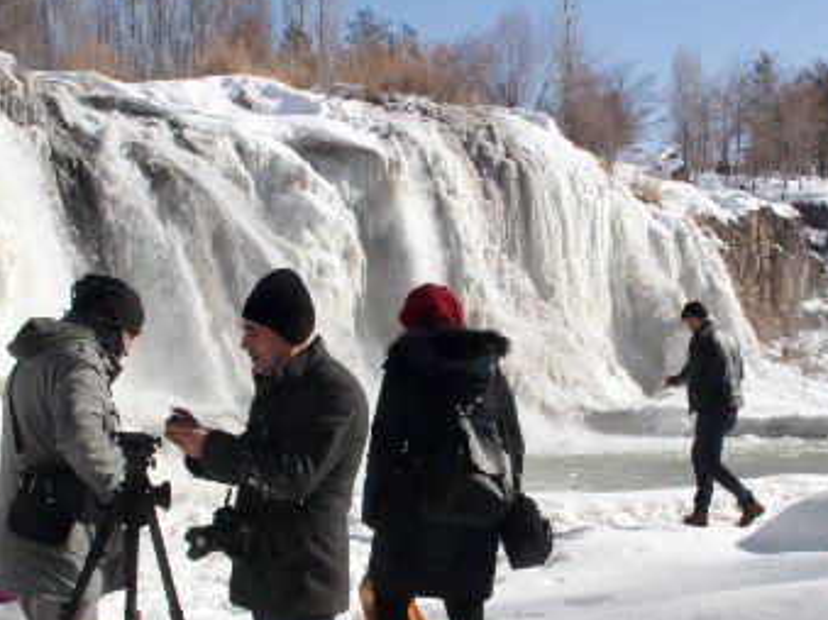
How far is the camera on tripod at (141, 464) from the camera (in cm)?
357.6
